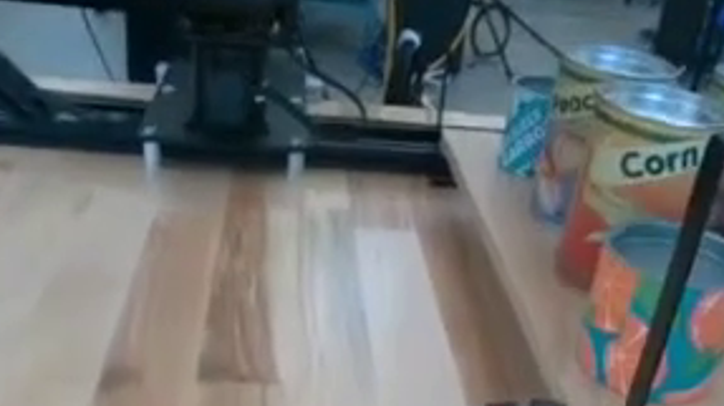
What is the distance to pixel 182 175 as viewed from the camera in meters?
0.638

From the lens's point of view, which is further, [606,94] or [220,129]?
[220,129]

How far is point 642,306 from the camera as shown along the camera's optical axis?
0.339 metres

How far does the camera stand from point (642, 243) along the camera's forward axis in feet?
1.205

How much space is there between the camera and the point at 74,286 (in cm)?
47.8

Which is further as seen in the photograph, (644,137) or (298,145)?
(298,145)

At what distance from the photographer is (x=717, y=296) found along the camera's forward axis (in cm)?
33.0

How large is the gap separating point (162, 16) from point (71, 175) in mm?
497

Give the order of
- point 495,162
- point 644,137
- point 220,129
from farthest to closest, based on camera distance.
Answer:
point 220,129, point 495,162, point 644,137

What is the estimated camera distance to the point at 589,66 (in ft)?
1.560

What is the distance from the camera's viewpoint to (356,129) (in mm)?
724

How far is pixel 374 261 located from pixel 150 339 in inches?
6.36

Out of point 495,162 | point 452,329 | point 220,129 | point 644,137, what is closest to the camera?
point 644,137

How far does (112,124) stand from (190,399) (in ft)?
1.072

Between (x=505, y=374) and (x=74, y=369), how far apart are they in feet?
0.725

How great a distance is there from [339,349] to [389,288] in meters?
0.077

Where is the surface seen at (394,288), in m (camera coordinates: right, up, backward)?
(0.021, -0.054, -0.510)

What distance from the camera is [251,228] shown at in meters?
0.568

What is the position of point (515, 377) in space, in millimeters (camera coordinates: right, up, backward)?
(84, -95, -433)

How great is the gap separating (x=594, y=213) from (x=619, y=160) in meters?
0.032

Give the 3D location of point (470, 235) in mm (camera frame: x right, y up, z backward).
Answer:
(80, -25, -591)

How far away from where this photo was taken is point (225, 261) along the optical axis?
20.61 inches

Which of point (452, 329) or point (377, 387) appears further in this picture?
point (452, 329)
